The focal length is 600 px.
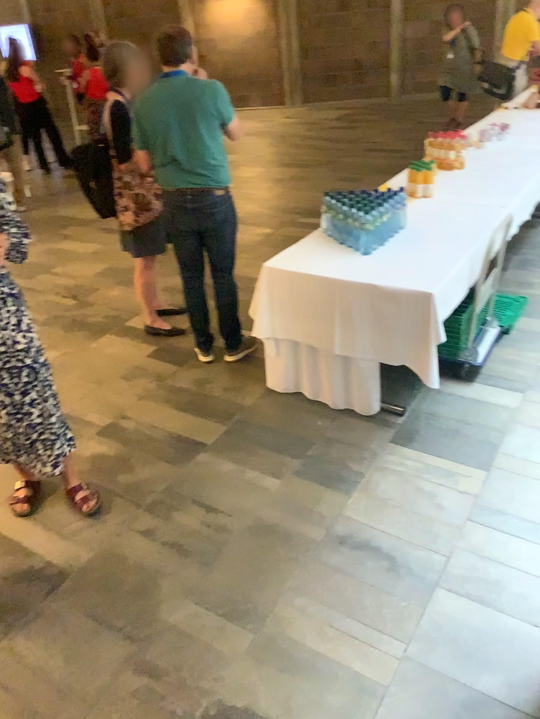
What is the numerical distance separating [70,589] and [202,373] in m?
1.50

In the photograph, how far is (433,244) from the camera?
2.94 m

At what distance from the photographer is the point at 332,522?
241 centimetres

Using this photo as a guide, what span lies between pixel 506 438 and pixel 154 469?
163 cm

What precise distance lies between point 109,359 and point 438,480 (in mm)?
2113

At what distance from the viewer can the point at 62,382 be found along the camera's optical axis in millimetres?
3518

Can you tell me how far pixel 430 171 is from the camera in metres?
3.95

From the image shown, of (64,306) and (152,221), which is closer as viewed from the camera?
(152,221)

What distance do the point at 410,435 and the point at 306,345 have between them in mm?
654

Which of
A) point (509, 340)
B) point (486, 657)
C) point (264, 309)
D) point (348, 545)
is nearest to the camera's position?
point (486, 657)

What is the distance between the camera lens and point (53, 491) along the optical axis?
2.70 metres

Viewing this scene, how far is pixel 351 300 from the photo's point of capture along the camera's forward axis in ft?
8.76

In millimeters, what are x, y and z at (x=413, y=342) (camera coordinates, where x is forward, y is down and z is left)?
(2631, -40, -636)

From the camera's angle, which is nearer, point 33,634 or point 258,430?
point 33,634

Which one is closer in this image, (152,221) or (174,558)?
(174,558)

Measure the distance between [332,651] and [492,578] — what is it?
2.07ft

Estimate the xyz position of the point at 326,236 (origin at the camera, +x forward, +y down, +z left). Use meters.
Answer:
(3.05, -0.59, -0.29)

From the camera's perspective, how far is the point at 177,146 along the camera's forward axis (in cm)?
291

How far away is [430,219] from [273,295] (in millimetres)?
1037

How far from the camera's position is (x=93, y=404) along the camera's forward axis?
329cm

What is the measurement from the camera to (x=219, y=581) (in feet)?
7.21

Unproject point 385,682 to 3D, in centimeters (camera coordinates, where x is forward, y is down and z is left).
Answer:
(182, 101, -35)

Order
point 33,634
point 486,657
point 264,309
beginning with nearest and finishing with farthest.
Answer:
1. point 486,657
2. point 33,634
3. point 264,309
